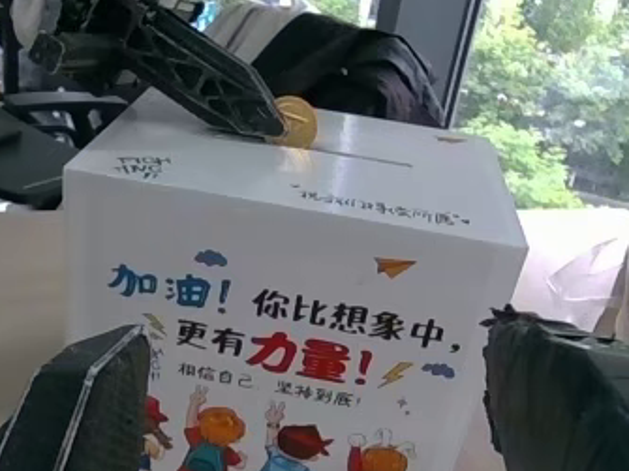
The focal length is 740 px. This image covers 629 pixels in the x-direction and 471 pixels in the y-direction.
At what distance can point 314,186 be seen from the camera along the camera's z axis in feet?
0.941

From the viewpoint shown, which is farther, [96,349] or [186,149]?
[186,149]

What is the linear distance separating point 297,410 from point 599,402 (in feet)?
0.730

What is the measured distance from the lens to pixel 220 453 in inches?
11.77

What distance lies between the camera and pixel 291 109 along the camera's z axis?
1.103 ft

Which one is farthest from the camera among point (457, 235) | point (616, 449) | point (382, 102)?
point (382, 102)

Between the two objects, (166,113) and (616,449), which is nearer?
(616,449)

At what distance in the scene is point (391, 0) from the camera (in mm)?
1064

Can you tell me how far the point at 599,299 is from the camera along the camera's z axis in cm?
45.1

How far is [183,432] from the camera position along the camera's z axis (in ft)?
0.979

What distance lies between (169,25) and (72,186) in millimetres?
87

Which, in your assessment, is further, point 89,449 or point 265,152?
point 265,152

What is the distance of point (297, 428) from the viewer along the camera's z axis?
0.956 feet

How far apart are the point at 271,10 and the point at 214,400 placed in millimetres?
687

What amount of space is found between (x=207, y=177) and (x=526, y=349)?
0.202m

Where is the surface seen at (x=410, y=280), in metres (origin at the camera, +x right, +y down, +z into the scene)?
(0.034, 0.017, 0.271)

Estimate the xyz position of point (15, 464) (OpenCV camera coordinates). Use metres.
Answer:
(-0.028, 0.021, 0.065)

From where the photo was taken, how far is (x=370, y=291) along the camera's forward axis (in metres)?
0.273

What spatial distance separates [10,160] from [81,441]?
2.871 feet

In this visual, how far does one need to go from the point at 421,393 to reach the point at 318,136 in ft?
0.413

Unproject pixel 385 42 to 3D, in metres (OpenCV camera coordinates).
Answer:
(0.082, -0.226, 0.902)

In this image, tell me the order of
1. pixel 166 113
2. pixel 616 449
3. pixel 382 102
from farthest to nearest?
pixel 382 102
pixel 166 113
pixel 616 449

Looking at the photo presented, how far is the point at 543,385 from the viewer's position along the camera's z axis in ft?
0.287
